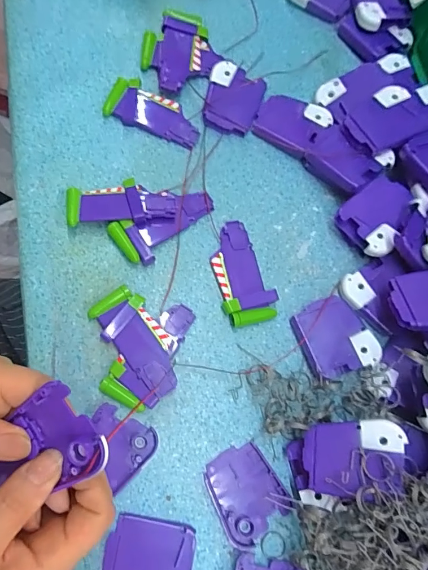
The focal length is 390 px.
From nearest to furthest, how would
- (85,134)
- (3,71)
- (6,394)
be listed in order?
1. (6,394)
2. (85,134)
3. (3,71)

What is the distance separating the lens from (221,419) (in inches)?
11.53

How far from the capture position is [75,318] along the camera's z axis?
0.990 feet

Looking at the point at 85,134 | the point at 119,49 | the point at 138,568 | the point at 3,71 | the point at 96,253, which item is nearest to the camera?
the point at 138,568

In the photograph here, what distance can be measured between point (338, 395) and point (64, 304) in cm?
22.7

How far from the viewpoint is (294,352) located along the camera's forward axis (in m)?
0.321

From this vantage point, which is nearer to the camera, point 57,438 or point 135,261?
point 57,438

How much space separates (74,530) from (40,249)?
218 millimetres

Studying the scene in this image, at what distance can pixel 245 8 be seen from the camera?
0.431 meters

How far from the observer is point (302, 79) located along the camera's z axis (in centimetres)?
41.6

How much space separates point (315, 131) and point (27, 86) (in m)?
0.267

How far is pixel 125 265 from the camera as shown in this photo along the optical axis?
0.325 metres

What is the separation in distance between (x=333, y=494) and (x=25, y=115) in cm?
40.1

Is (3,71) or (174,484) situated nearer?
(174,484)

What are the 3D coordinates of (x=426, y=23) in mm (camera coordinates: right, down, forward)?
(191, -237, 418)

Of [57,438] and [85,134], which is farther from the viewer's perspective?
[85,134]

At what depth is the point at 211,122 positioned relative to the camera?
14.86 inches

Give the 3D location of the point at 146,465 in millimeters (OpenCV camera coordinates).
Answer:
(-52, 137, 272)

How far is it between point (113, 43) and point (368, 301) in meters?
0.343

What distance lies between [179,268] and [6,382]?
0.568 feet

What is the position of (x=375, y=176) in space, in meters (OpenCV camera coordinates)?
(0.131, -0.086, 0.355)

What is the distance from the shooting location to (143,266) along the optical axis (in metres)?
0.325

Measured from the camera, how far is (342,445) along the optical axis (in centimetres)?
26.7
